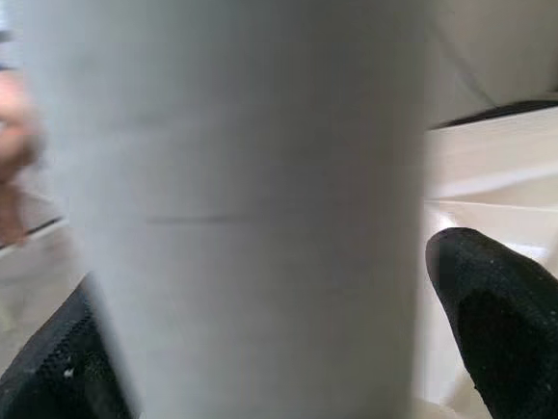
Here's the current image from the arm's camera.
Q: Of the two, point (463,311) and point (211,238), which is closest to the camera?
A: point (211,238)
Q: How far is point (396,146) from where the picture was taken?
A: 4.6 centimetres
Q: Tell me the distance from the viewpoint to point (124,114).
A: 4.6 centimetres
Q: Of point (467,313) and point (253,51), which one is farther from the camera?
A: point (467,313)
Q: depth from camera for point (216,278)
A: 5.1 centimetres
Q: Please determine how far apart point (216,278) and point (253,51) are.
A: 2.8 centimetres
